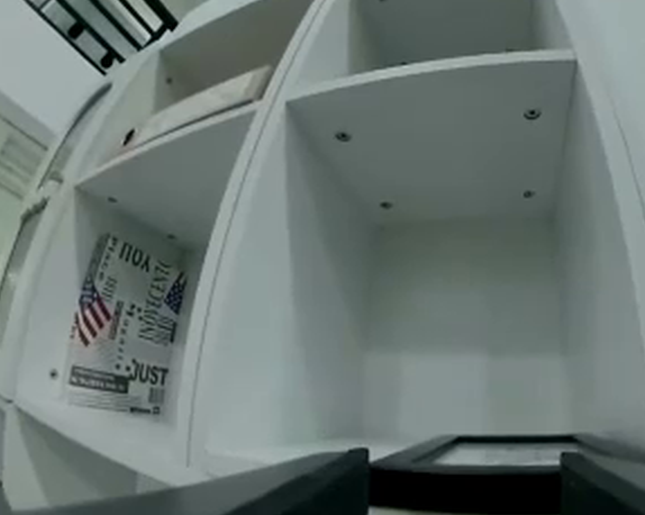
Point (295, 441) — depth? Reply in plain English.
I'd say 0.290m.

Of point (223, 169) and point (625, 228), which lies nearer to the camera? Reply in plain English.
Point (625, 228), I think.

Point (518, 214) vs point (571, 70): is the first one farther from the camera? (Y/N)
Y.

how far away is point (441, 356) from the camera in this shot
Reply in plain English.
I'd estimate 0.386m.

Is point (394, 385) less than 1m out from the lens? (Y/N)
Y.

Could you work out the distance between point (223, 169) and point (625, 228)? Reply in plain English.
I get 0.433m.

Checking: how far is point (441, 356) from point (394, 385)? Reply in plain English.
The distance is about 0.071m.

